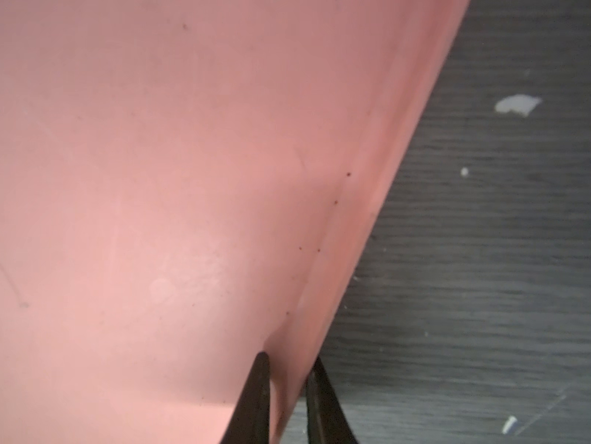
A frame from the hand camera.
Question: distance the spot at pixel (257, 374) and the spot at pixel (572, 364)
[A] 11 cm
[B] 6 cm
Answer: A

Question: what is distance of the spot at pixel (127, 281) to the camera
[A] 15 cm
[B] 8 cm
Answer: B

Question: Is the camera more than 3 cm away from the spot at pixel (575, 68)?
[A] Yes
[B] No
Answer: A

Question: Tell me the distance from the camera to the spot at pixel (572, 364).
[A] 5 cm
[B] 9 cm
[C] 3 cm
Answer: B

